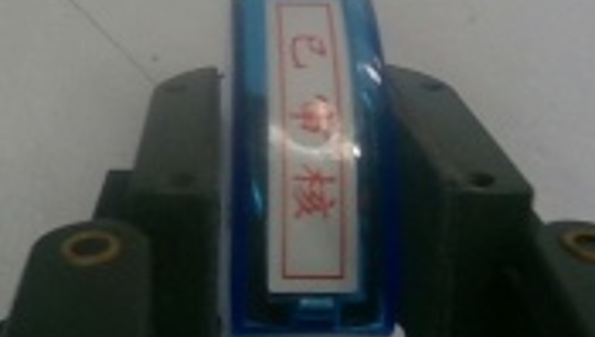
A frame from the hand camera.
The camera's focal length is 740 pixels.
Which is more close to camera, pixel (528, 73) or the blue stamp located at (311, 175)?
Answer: blue stamp located at (311, 175)
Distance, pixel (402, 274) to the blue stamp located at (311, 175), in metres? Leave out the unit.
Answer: 0.016
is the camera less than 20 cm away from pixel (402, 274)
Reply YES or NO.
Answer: YES
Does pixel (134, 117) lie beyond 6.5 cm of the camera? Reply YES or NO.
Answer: YES
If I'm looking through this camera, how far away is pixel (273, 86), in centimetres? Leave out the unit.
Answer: 9.3
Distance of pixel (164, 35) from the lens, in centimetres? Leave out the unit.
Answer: 15.4
